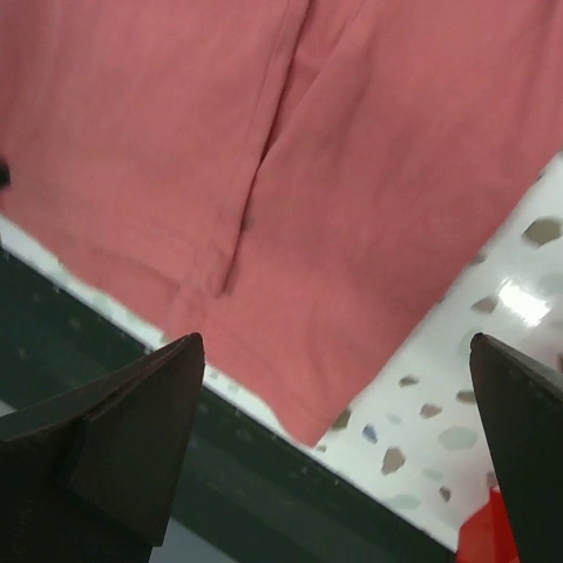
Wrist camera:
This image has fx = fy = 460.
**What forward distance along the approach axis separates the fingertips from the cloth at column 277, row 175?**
98 mm

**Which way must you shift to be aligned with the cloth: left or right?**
left

